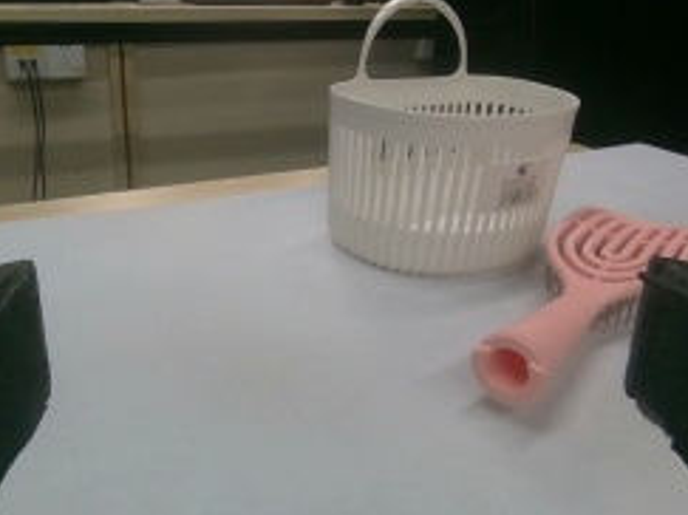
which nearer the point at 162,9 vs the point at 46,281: point at 46,281
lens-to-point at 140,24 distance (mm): 1358
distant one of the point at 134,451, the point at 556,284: point at 556,284
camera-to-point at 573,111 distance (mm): 373
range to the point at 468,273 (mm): 383
